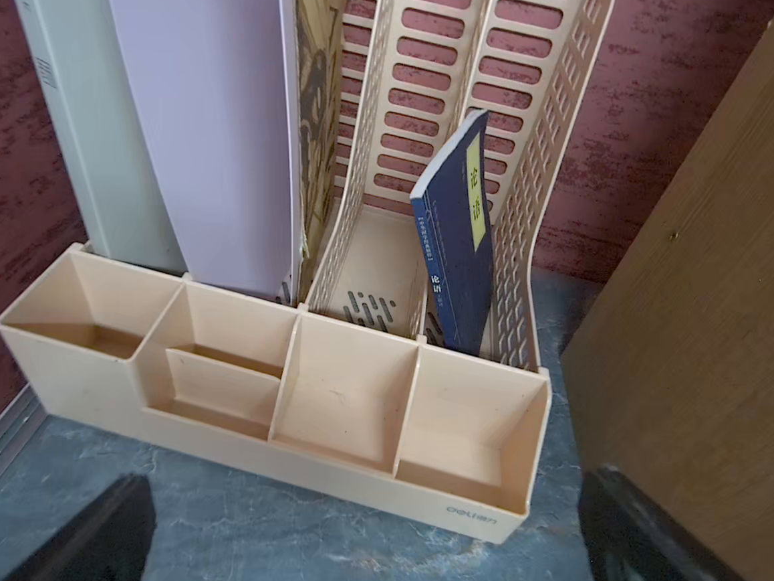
Do I correct left or right to get aligned with the dark blue book near (450, 204)? right
How far is the organizer near (316, 397) displaced sideways from the gripper fingers? Measure in centimeters. 3.6 centimetres to the left
Estimate depth: the organizer near (316, 397). Measure in centimeters. 32.0 centimetres
Robot, how far forward along the gripper's pointing direction is the dark blue book near (450, 204) from your fingertips? Measure in centimeters. 23.6 centimetres
